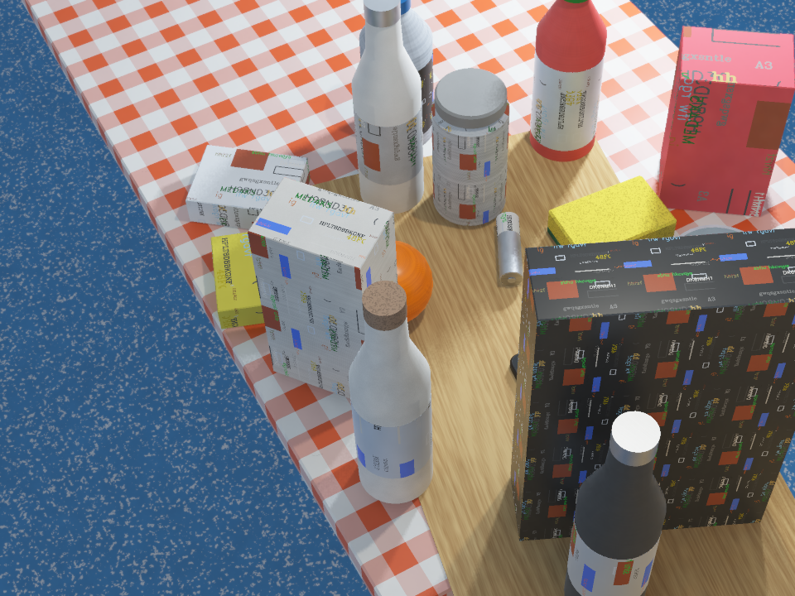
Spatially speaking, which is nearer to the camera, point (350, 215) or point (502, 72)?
point (350, 215)

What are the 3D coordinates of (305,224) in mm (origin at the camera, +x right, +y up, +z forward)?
(-69, 55, 1021)

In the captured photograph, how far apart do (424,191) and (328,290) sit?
0.918ft

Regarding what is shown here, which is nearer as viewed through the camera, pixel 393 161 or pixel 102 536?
pixel 393 161

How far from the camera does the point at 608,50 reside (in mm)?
1395

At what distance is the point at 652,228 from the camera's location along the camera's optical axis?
1210mm

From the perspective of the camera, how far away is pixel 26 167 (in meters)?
2.580

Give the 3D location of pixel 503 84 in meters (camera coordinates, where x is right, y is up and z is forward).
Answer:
(0.090, 0.182, 1.165)

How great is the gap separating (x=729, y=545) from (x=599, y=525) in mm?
196

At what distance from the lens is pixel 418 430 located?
3.321ft

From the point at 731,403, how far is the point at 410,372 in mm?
221

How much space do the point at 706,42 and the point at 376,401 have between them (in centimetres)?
44.3

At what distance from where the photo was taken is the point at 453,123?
3.786 feet

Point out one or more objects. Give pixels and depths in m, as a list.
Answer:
- battery [509, 249]: 1.212 m
- box [725, 119]: 1.164 m

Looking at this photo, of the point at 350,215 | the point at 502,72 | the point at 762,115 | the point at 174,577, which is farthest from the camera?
the point at 174,577

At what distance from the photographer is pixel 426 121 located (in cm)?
130.3

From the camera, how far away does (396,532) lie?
1.073 m

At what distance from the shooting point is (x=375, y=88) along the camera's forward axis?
115.2 centimetres
